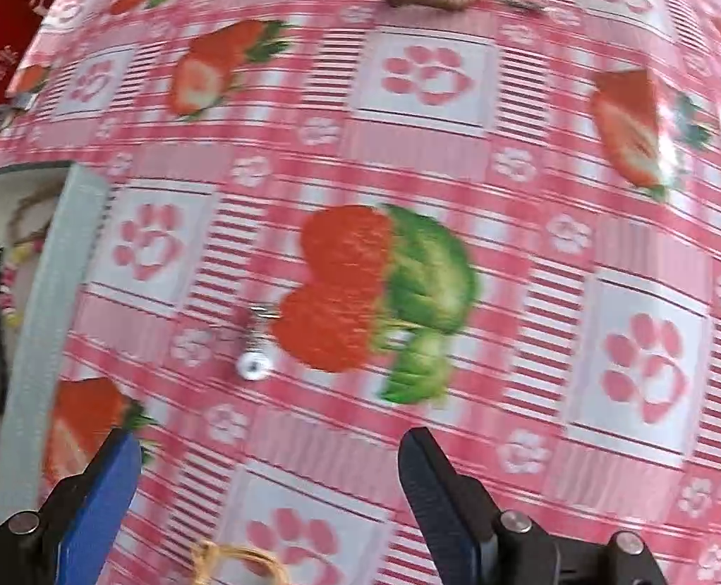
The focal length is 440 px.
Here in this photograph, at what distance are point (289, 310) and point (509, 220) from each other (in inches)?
4.19

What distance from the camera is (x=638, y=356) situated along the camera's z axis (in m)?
0.160

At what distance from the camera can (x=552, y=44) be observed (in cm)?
20.4

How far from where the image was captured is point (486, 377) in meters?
0.170

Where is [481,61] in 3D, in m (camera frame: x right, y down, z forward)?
(0.071, -0.124, 0.207)

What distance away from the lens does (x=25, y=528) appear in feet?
0.179

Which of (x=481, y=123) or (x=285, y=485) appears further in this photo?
(x=481, y=123)

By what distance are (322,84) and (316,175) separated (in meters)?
0.059

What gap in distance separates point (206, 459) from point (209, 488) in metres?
0.014

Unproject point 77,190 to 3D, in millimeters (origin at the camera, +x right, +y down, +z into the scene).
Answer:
(-154, -61, 200)

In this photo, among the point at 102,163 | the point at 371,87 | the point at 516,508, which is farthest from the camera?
the point at 102,163

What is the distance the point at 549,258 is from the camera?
6.99 inches

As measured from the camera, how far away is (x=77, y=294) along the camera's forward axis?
0.706 feet

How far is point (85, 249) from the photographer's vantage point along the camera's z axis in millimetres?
216

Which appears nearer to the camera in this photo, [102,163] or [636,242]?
[636,242]

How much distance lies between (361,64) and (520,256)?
0.134 meters

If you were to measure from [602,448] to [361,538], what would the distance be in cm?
10.9

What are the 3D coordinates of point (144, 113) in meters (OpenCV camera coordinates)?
(-0.135, -0.121, 0.243)

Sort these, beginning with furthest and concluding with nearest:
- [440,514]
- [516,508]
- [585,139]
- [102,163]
1. [102,163]
2. [585,139]
3. [516,508]
4. [440,514]

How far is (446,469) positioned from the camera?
3.59 inches

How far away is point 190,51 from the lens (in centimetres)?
25.0

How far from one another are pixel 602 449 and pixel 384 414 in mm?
97
